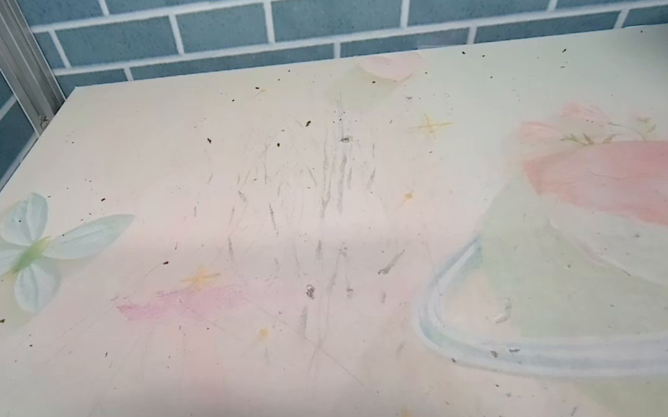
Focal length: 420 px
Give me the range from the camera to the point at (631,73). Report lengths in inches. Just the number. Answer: 14.4
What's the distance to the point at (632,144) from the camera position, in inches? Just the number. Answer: 12.0
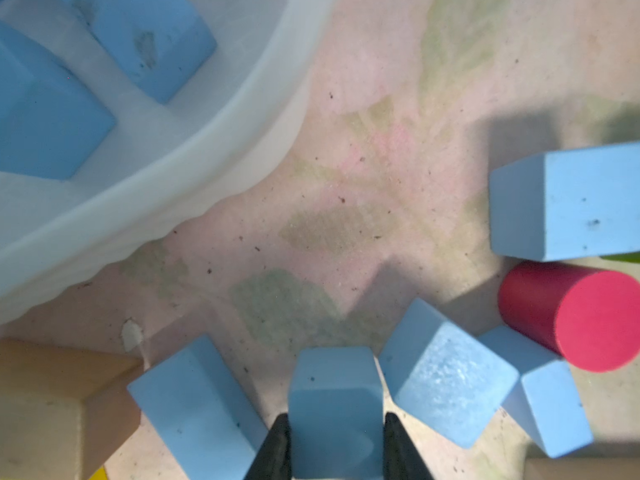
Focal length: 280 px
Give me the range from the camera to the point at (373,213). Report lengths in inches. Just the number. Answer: 4.1
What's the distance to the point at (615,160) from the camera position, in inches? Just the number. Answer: 3.0
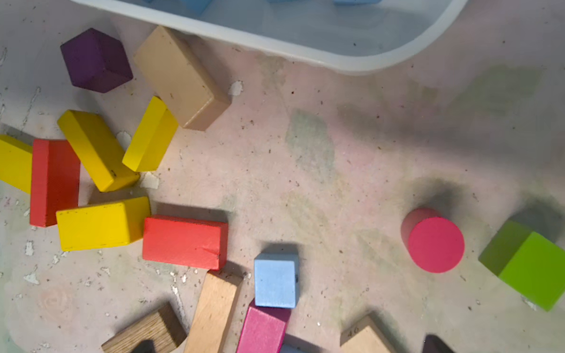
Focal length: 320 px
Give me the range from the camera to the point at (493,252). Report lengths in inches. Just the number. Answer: 7.5
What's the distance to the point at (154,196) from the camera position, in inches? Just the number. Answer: 9.7
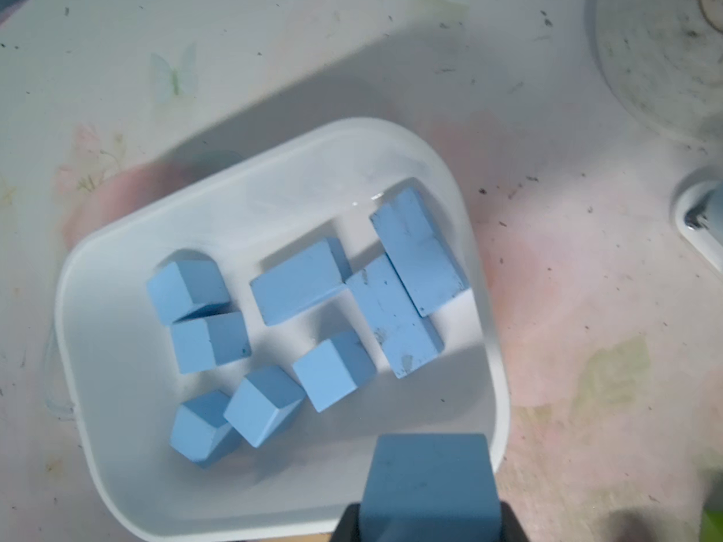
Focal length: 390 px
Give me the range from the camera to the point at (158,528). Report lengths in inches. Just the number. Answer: 9.2
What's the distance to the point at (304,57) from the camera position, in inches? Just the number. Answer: 10.2
